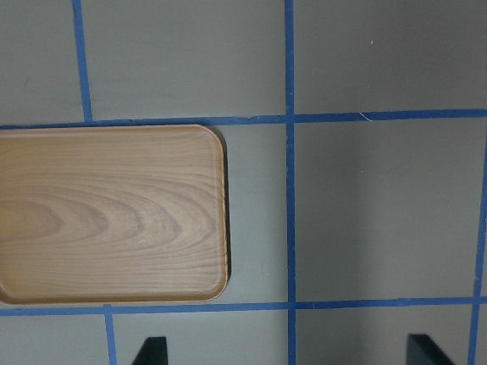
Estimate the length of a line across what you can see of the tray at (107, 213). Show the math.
Real size: about 22.4 cm
Edges: (101, 128), (105, 301)
Size in pixels = sqrt((105 - 101)^2 + (301 - 128)^2) = 173 px
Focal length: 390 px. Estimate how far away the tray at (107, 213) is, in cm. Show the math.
Depth = focal length * real size / size in pixels = 390 * 22.4 / 173 = 50.5 cm
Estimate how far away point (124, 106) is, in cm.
46.9
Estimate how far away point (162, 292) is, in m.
0.511
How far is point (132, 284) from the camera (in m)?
0.509
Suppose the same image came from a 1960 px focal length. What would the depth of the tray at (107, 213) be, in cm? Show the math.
Depth = focal length * real size / size in pixels = 1960 * 22.4 / 173 = 253.8 cm
